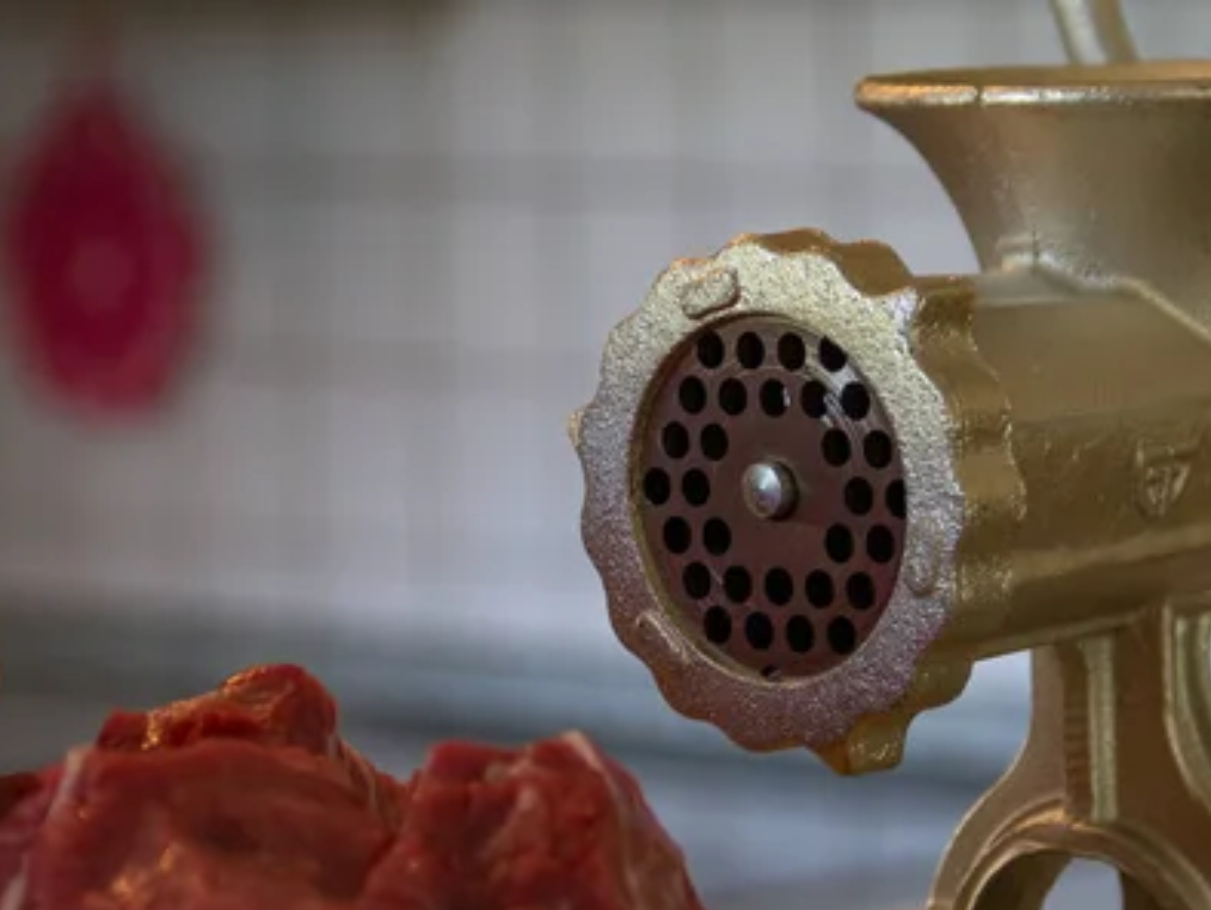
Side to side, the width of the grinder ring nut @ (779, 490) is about 0.078 m.
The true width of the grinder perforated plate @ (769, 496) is 0.055 m.
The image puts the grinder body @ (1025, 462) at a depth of 0.769 m.
